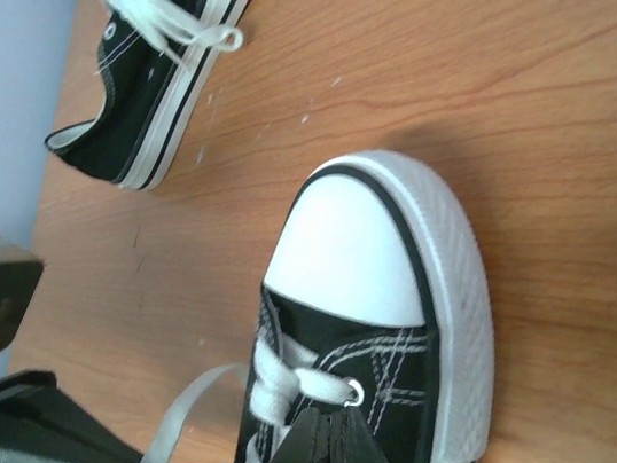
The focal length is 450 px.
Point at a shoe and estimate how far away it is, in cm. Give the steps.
Position in the image: (376, 318)
Endpoints: (255, 336), (489, 427)
Size in the image = sqrt((489 - 255)^2 + (427 - 336)^2) = 251 px
Actual size: about 8.0 cm
Depth = focal length * actual size / size in the image = 450 * 8.0 / 251 = 14.3 cm
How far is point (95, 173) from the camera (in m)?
0.31
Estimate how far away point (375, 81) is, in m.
0.20
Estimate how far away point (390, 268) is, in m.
0.13
